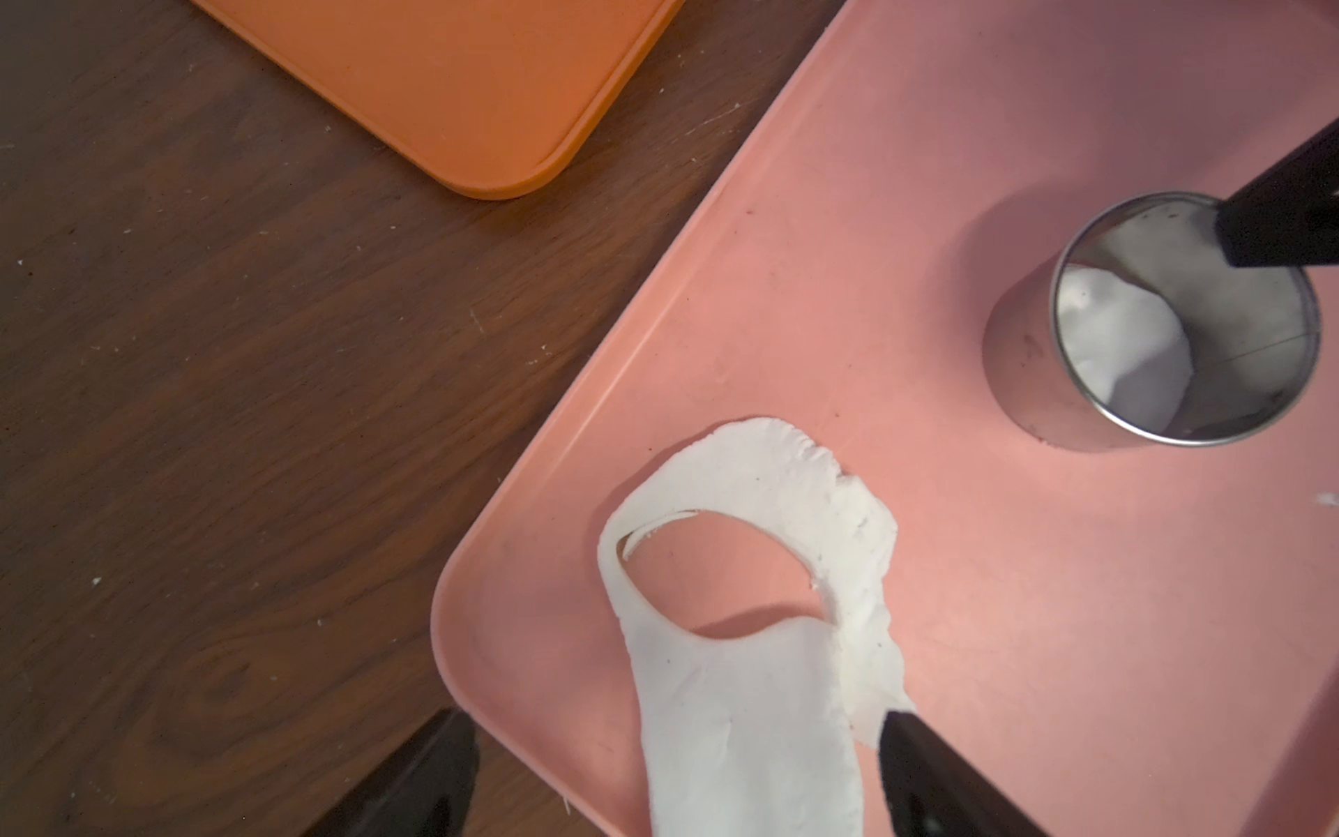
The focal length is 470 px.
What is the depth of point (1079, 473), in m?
0.166
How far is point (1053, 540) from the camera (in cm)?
16.4
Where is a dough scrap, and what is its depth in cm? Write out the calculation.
Position in the image: (747, 579)
Edge pixels: (626, 644), (890, 619)
Size in pixels = sqrt((890 - 626)**2 + (644 - 619)**2) = 265 px
True size ~ 9.0 cm
Distance = focal length * true size / size in pixels = 470 * 9.0 / 265 = 16.0 cm
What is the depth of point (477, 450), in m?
0.171
